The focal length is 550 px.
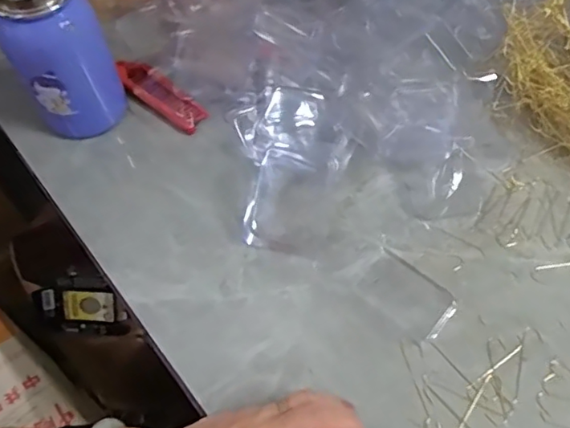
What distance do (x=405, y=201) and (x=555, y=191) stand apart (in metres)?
0.14

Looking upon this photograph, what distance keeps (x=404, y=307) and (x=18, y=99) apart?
410mm

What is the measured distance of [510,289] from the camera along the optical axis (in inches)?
16.69

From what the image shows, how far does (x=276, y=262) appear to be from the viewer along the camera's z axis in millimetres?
444

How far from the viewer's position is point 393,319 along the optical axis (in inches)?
16.28

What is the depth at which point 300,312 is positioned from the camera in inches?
16.63

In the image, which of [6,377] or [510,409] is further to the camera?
[6,377]

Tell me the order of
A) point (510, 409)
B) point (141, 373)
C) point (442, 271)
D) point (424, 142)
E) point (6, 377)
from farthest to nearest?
point (141, 373)
point (6, 377)
point (424, 142)
point (442, 271)
point (510, 409)

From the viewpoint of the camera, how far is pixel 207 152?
0.50m

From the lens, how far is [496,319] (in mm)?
412

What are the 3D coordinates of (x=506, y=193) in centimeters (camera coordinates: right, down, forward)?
(19.5, -1.8, 47.1)

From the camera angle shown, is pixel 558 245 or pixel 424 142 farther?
pixel 424 142

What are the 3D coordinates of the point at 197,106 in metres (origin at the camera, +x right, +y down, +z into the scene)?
(-0.080, -0.099, 0.511)

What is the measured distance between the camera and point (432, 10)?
513mm

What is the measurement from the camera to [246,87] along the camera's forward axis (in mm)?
502

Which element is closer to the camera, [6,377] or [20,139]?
[20,139]

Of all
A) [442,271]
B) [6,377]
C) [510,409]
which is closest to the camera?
[510,409]

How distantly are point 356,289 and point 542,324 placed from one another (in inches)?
5.67

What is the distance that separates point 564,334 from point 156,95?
399mm

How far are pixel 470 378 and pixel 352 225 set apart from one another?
0.492 ft

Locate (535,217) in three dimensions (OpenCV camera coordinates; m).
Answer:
(0.215, 0.003, 0.459)

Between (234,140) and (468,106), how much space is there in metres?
0.22

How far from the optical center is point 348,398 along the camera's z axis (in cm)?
38.5
